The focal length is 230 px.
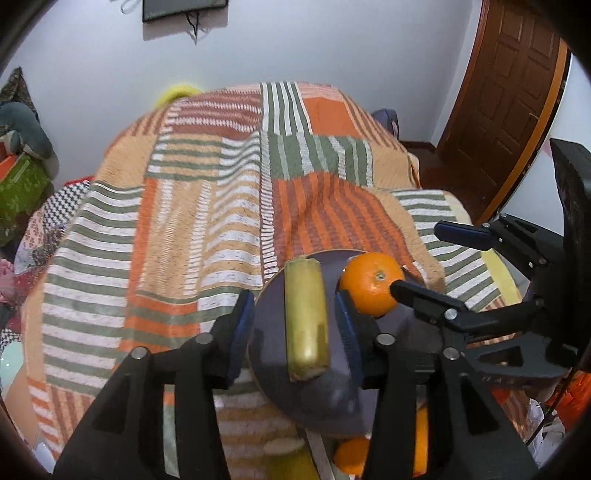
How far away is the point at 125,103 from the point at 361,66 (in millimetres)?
1371

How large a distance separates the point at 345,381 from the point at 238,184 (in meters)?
0.264

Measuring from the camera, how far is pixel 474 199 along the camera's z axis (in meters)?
1.496

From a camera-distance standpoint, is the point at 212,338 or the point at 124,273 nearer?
the point at 212,338

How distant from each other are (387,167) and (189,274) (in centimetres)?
40.4

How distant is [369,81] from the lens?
1175 millimetres

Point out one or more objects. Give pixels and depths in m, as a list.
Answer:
- striped patchwork blanket (184, 229): 0.261 m

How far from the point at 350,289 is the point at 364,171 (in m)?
0.268

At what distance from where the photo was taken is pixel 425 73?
46.66 inches

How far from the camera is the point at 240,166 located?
1.073 feet

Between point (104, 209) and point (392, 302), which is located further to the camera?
point (104, 209)

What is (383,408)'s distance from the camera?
45mm

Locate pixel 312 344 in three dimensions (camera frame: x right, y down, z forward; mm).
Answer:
(13, 84, 166)

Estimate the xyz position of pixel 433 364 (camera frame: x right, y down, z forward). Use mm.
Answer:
(48, 44, 60)

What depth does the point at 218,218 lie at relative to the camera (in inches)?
10.73

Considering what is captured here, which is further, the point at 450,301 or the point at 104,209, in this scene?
the point at 104,209

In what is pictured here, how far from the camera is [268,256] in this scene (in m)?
0.250

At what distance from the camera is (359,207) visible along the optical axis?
0.316 meters
